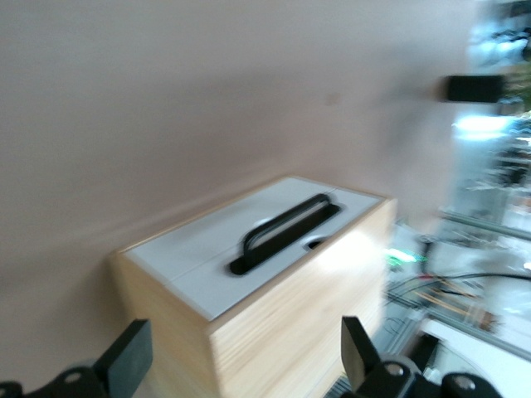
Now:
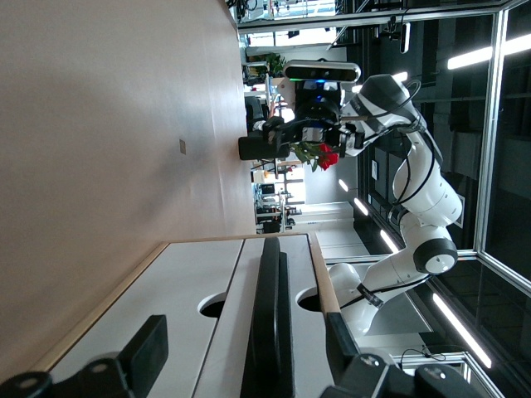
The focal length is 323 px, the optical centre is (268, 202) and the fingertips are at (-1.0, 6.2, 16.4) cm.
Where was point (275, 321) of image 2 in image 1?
[262, 239]
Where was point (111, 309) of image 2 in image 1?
[223, 208]
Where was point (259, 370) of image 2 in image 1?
[239, 258]
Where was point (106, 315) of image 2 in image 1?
[218, 211]
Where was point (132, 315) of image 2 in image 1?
[228, 214]
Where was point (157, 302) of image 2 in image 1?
[243, 212]
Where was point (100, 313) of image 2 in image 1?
[216, 208]
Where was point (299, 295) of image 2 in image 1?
[313, 237]
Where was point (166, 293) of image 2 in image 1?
[252, 208]
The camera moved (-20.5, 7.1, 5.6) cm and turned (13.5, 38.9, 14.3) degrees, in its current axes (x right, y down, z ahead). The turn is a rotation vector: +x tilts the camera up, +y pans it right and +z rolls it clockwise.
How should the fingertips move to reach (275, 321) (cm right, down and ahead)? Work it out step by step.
Match in image 1: (262, 239)
Lens distortion: small
Corrected for the turn = (262, 239) rotated by (-13.5, -38.9, -14.3) degrees = (16, 382)
Parallax in x = 16 - 275 = -259 px
Pixels from centre = 16 - 268 = -252 px
Depth = (focal length * move right - pixels from centre * move ahead) / parallax = (323 * (-20.5) - (-252) * 5.6) / (-259) = (-6621.5 - (-1411.2)) / (-259) = -5210.3 / (-259) = 20.1 cm
Right of the camera = (x - centre x) * depth / focal length = (275 - 268) * 20.1 / 323 = 0.4 cm
Down from the camera = (y - centre y) * depth / focal length = (321 - 202) * 20.1 / 323 = 7.4 cm
Offset = (right, down, depth) - fingertips = (0.4, 7.4, 20.1) - (-1.0, 6.2, 16.4) = (1.4, 1.2, 3.7) cm
Would the fingertips close on that exact spot? no
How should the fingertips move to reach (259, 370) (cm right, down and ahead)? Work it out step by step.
Match in image 1: (239, 258)
Lens distortion: small
Corrected for the turn = (239, 258) rotated by (-13.5, -38.9, -14.3) degrees = (-21, 428)
Parallax in x = -21 - 259 = -280 px
Pixels from centre = -21 - 268 = -289 px
Depth = (focal length * move right - pixels from centre * move ahead) / parallax = (323 * (-20.5) - (-289) * 5.6) / (-280) = (-6621.5 - (-1618.4)) / (-280) = -5003.1 / (-280) = 17.9 cm
Right of the camera = (x - centre x) * depth / focal length = (259 - 268) * 17.9 / 323 = -0.5 cm
Down from the camera = (y - centre y) * depth / focal length = (370 - 202) * 17.9 / 323 = 9.3 cm
Offset = (right, down, depth) - fingertips = (-0.5, 9.3, 17.9) - (-1.0, 6.2, 16.4) = (0.5, 3.1, 1.5) cm
Would the fingertips close on that exact spot? no
